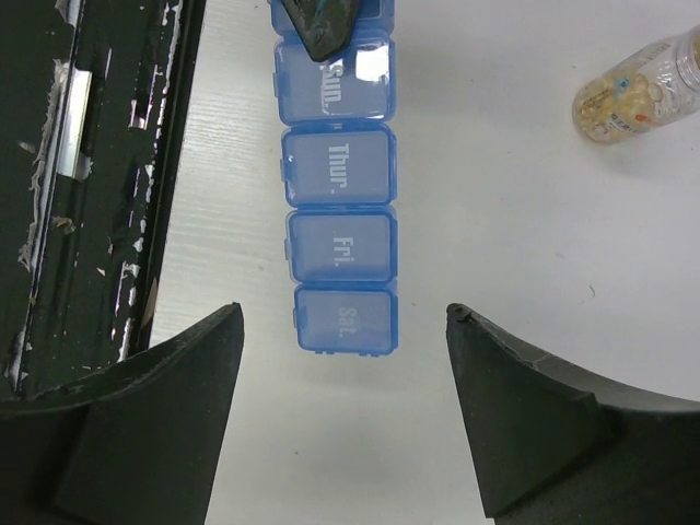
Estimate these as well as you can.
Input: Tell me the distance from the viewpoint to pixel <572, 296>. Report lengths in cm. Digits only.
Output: 31.3
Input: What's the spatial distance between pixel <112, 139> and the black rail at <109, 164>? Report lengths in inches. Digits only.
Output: 0.6
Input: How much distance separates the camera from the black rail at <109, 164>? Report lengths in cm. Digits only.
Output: 27.4
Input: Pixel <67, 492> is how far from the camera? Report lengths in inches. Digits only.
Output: 2.4
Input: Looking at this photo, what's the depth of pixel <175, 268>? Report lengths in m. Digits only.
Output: 0.280
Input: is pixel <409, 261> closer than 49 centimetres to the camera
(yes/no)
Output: Yes.
